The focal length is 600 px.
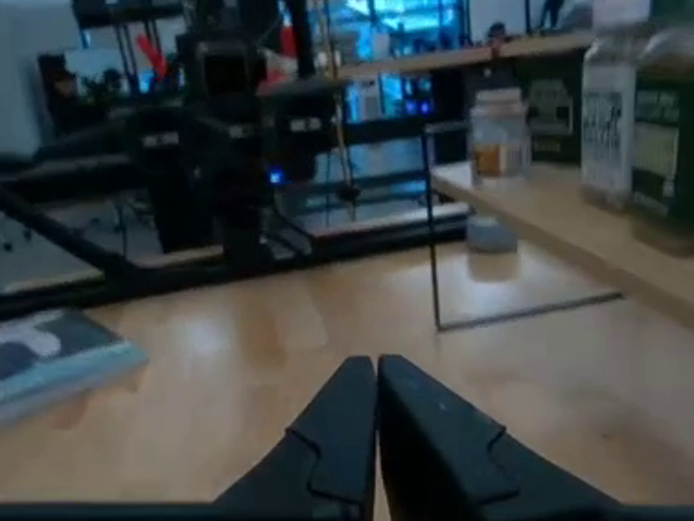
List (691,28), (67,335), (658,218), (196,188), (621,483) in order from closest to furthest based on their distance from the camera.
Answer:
(691,28), (658,218), (621,483), (67,335), (196,188)

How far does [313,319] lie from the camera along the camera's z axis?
60.9 cm

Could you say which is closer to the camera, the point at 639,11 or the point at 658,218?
the point at 658,218

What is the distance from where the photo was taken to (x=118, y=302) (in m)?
0.732

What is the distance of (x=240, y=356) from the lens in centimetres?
55.0

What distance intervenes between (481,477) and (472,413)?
1.9 cm

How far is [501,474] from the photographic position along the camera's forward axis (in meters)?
0.064

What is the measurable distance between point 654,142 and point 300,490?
0.259 meters

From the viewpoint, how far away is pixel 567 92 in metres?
0.428

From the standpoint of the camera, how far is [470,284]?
0.644 metres

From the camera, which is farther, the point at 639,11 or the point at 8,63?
the point at 8,63

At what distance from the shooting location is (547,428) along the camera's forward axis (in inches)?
15.49

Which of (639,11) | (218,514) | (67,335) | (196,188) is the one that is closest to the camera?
(218,514)

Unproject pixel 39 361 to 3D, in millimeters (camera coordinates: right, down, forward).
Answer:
(-302, 100, 567)

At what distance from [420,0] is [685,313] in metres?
3.856

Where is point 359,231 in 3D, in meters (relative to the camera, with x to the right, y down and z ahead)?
(0.017, -0.041, 0.841)

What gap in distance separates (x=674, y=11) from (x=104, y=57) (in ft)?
14.021

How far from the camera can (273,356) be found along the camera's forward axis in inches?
21.33

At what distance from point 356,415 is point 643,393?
0.403 meters

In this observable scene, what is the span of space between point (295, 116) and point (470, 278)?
0.842ft

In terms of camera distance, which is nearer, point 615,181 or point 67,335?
point 615,181

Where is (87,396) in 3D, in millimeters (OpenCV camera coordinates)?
(-228, 119, 507)

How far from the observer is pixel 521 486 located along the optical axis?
0.061m
